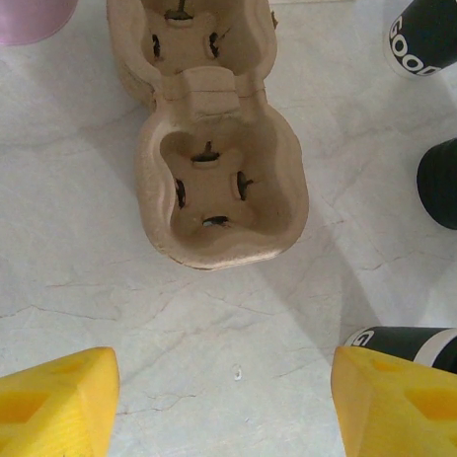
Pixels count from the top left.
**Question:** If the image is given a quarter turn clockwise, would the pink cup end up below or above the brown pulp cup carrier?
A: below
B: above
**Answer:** B

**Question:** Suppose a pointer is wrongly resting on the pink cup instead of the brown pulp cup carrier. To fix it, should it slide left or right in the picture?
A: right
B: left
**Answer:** A

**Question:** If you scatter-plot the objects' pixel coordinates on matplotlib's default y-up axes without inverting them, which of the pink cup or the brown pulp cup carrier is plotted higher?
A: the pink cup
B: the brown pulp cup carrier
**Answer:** B

